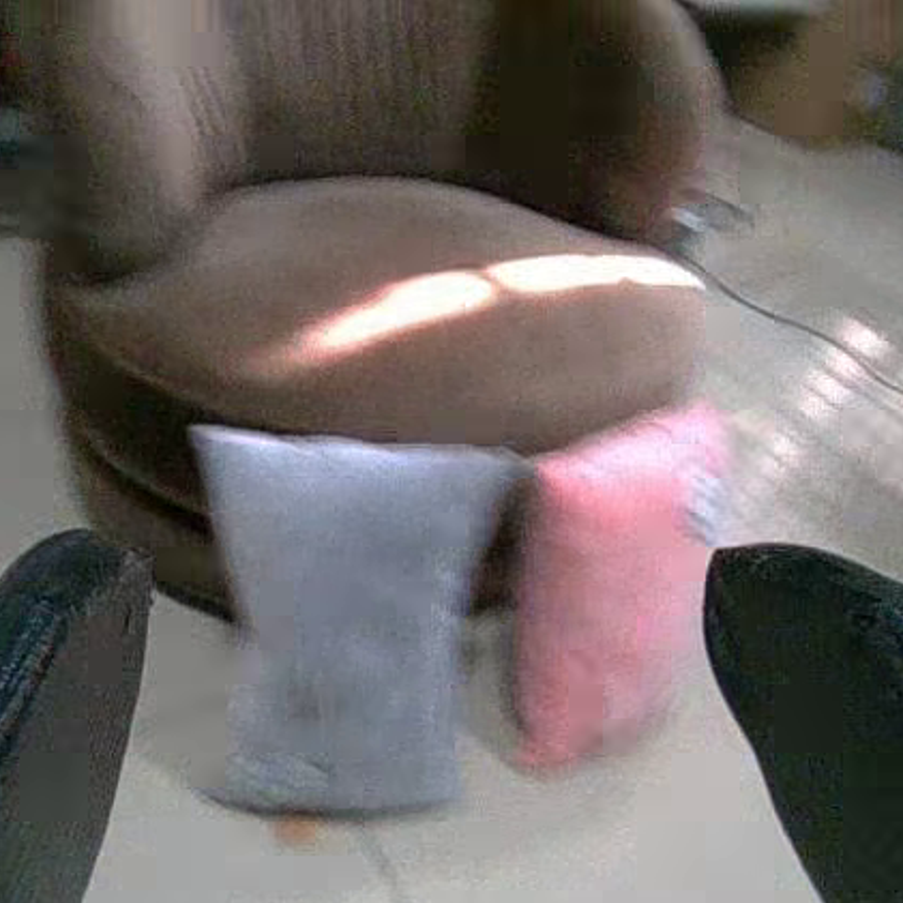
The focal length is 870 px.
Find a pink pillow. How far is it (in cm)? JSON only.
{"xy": [612, 578], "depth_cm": 83.4}
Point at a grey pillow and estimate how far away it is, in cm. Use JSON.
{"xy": [339, 608], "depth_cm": 72.6}
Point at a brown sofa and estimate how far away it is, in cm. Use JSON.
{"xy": [385, 320], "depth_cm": 83.3}
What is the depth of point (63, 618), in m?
0.075
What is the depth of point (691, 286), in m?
1.042
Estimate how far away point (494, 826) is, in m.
0.918
